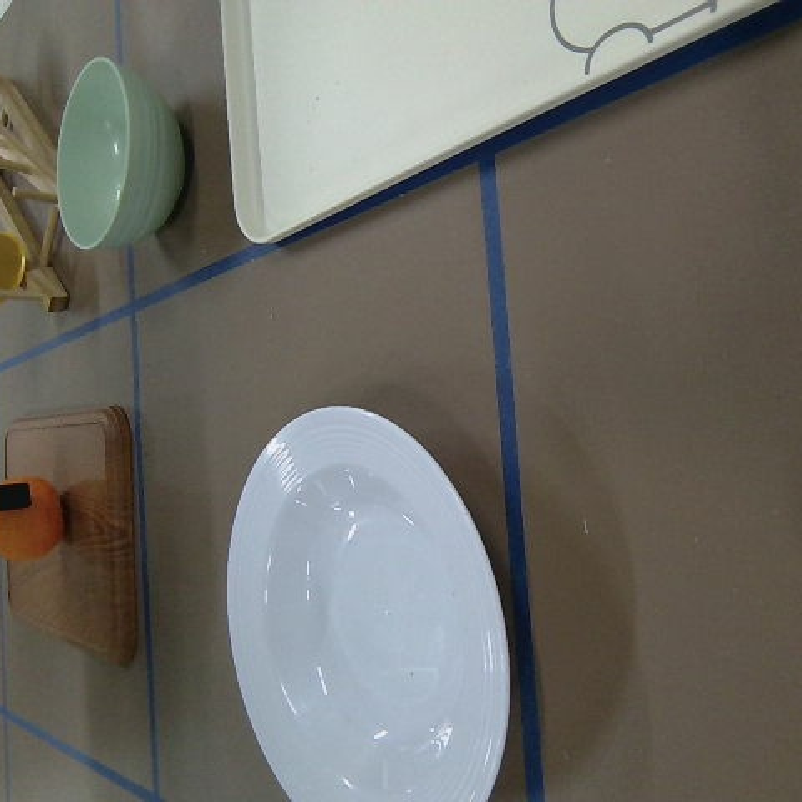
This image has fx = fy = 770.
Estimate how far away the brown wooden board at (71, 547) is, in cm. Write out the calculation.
Real size ≈ 20.5 cm
Opposite edges: (68, 414), (74, 641)
Size in the image = √((74 − 68)² + (641 − 414)²) = 227 px
Depth = focal length × real size ÷ size in the image = 770 × 20.5 ÷ 227 = 69.5 cm
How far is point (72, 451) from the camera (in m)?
0.695
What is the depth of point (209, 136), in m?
0.548
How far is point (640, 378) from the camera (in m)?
0.307
